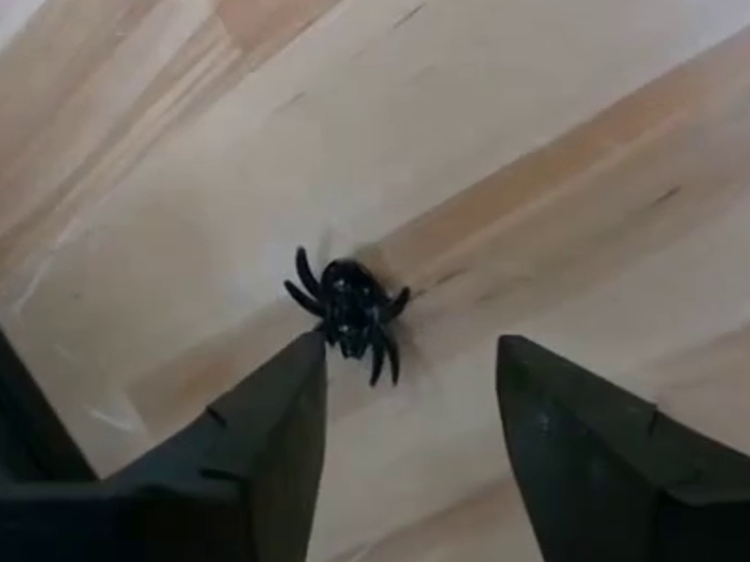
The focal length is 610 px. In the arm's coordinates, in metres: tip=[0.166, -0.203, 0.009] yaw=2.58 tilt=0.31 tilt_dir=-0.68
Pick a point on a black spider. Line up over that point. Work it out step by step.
Black spider: at (347, 298)
Going straight down, the gripper lands at: (436, 316)
Error right in the image ~ -0.019 m
Error up in the image ~ 0.004 m
Image right, in the arm's axes = (cos(yaw), sin(yaw)) = (cos(2.58), sin(2.58)) = (-0.846, 0.533)
Image up, in the arm's axes = (-sin(yaw), cos(yaw)) = (-0.533, -0.846)
Move = error right * image right + error up * image up = -0.019 * (-0.846, 0.533) + 0.004 * (-0.533, -0.846) = (0.014, -0.014) m
New position = tip + move = (0.166, -0.203) + (0.014, -0.014) = (0.180, -0.217) m
Length of the move = sqrt(0.014**2 + (-0.014)**2) = 0.01980 m
Already lined up (within 0.02 m)? 0.01980 < 0.02, so yes
